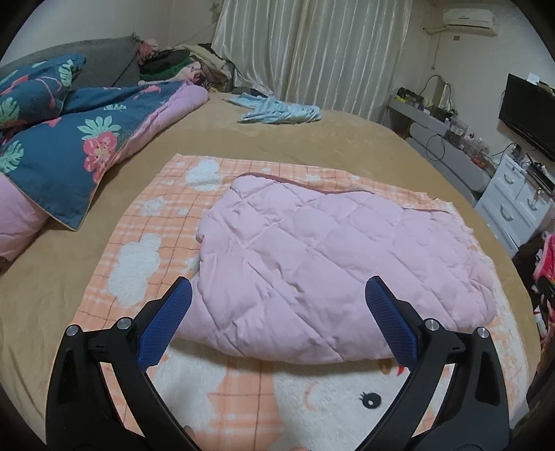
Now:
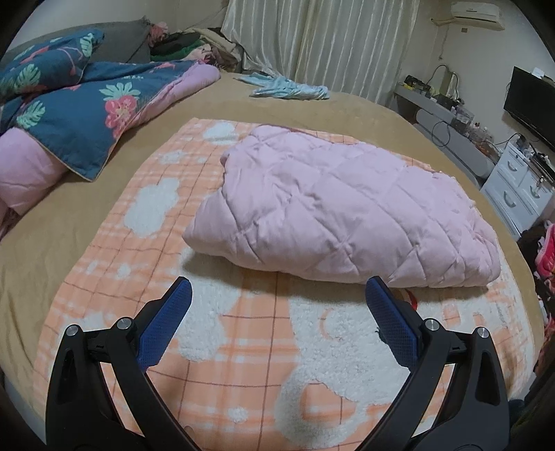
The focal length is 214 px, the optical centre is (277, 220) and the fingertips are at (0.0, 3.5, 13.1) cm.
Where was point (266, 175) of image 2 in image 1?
[246, 257]
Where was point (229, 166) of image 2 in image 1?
[205, 251]
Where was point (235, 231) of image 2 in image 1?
[214, 330]
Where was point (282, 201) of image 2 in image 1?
[262, 295]
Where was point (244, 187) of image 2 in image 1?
[221, 282]
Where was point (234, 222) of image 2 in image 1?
[212, 322]
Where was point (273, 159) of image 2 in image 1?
[255, 227]
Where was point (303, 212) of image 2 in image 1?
[284, 309]
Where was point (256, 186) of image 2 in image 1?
[234, 277]
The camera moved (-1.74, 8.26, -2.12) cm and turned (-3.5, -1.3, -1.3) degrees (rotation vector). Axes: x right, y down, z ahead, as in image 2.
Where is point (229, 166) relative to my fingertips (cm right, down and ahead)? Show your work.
Same point in image 1: (205, 251)
Lens distortion: small
Corrected for the turn = (205, 251) rotated by (3.5, 1.3, 1.3) degrees = (210, 236)
Disparity in y = 236 - 166 = 70 px
Pixels from centre = 236 - 220 = 16 px
Depth = (focal length × move down - pixels from centre × move ahead) / disparity = (214 × 8.26 - 16 × (-2.12)) / 70 = (1767.64 - (-33.92)) / 70 = 1801.56 / 70 = 25.7 cm
Right of the camera ≈ -5.9 cm
Down from the camera ≈ -6.9 cm
Offset = (right, down, depth) - fingertips = (-5.9, -6.9, 25.7) - (0.0, 3.5, 13.1) = (-5.9, -10.4, 12.6) cm
Would the fingertips close on that exact spot? no
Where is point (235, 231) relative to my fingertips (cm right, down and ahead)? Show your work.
Same point in image 1: (214, 330)
Lens distortion: too large to triangulate
Depth by eye ≈ 21.1 cm
Right of the camera = (x - centre x) × depth / focal length = (235 - 277) × 21.1 / 214 = -4.1 cm
Down from the camera = (y - centre y) × depth / focal length = (231 - 220) × 21.1 / 214 = 1.1 cm
Offset = (right, down, depth) - fingertips = (-4.1, 1.1, 21.1) - (0.0, 3.5, 13.1) = (-4.1, -2.4, 8.0) cm
Would the fingertips close on that exact spot? no
